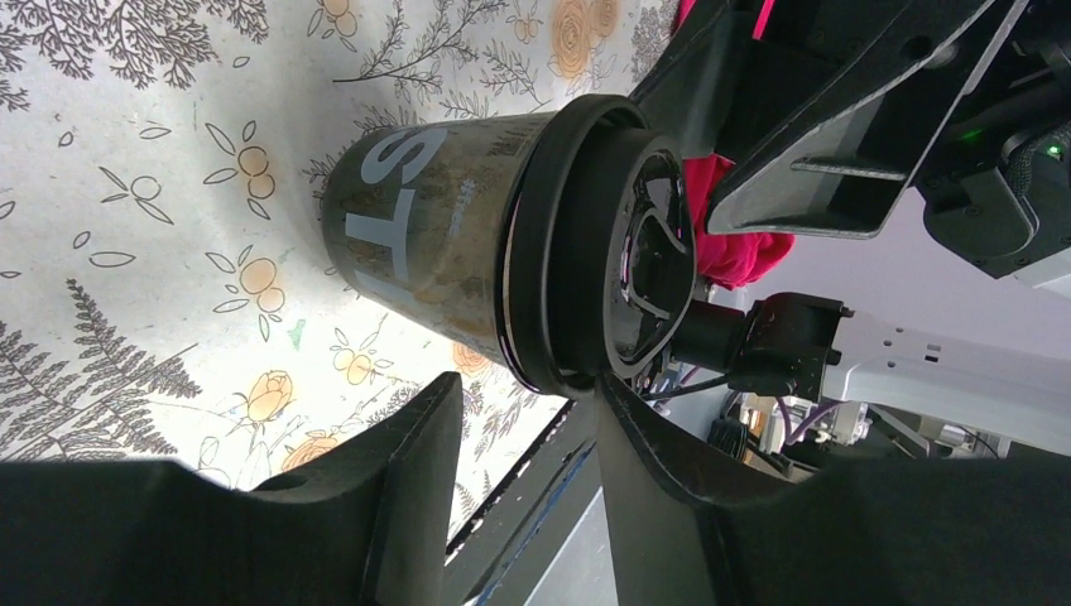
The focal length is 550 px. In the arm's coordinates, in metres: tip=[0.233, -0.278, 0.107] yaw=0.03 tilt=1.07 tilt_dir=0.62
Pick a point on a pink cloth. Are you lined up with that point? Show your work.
Pink cloth: pixel (738, 258)
Spot straight below the gripper: (530, 377)
Gap right in the image ≈ 0.423 m
Gap up in the image ≈ -0.070 m (measured in the arm's xy plane; from this camera angle, the point appears above the landing spot)
Image right, in the arm's axes = (cos(yaw), sin(yaw)) = (cos(0.03), sin(0.03)) = (1.000, 0.030)
Image up, in the arm's axes = (-sin(yaw), cos(yaw)) = (-0.030, 1.000)
Move = gap right × image right + gap up × image up = 0.423 × (1.000, 0.030) + (-0.070) × (-0.030, 1.000) = (0.425, -0.057) m
Goal = tip + move = (0.233, -0.278) + (0.425, -0.057) = (0.658, -0.335) m
Distance to move = √(0.425² + (-0.057)²) = 0.429 m
Lined up (within 0.02 m)? 0.429 ≥ 0.02, so no
